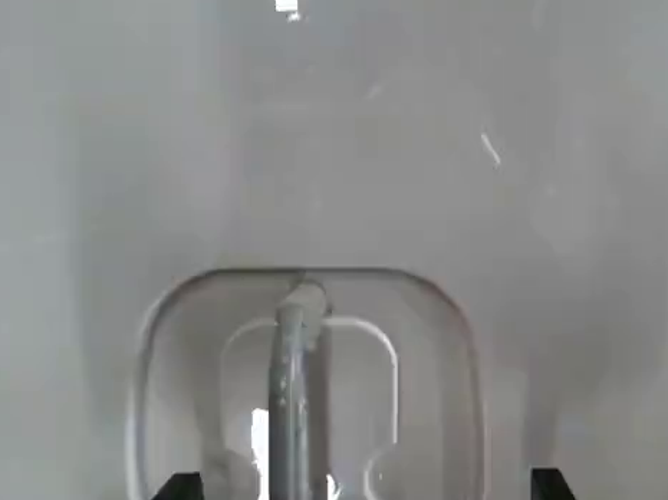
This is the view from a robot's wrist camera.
- Figure out whether the handle at [290, 464] lies left or right of the hand.
= left
